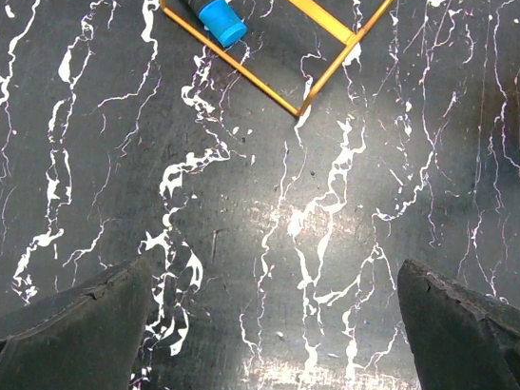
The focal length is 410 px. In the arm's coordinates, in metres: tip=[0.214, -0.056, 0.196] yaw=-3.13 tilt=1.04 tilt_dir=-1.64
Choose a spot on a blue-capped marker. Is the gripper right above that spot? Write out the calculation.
Blue-capped marker: pixel (221, 23)
Spot straight below the gripper: (244, 276)
Offset right in the image ≈ -0.024 m
Offset up in the image ≈ 0.205 m
Image right, in the arm's axes = (cos(yaw), sin(yaw)) = (cos(-3.13), sin(-3.13)) = (-1.000, -0.012)
Image up, in the arm's axes = (-sin(yaw), cos(yaw)) = (0.012, -1.000)
Move = offset right × image right + offset up × image up = -0.024 × (-1.000, -0.012) + 0.205 × (0.012, -1.000) = (0.026, -0.205) m
Goal = tip + move = (0.214, -0.056) + (0.026, -0.205) = (0.240, -0.261) m
Distance to move = √(0.026² + (-0.205)²) = 0.207 m
Lined up (within 0.02 m)? 0.207 ≥ 0.02, so no
